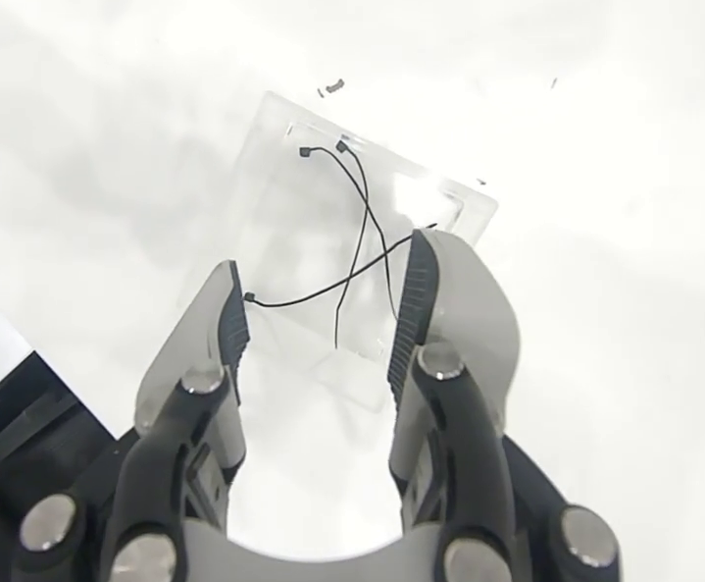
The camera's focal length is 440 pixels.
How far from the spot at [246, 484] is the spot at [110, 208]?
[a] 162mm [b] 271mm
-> a
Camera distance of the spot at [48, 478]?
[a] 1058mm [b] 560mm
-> b
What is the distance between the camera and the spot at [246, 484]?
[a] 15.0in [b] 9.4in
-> b
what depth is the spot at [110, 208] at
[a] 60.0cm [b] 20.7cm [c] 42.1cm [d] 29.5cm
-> b
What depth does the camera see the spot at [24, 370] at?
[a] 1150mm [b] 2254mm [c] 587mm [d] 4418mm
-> c
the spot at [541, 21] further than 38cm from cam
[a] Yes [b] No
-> b
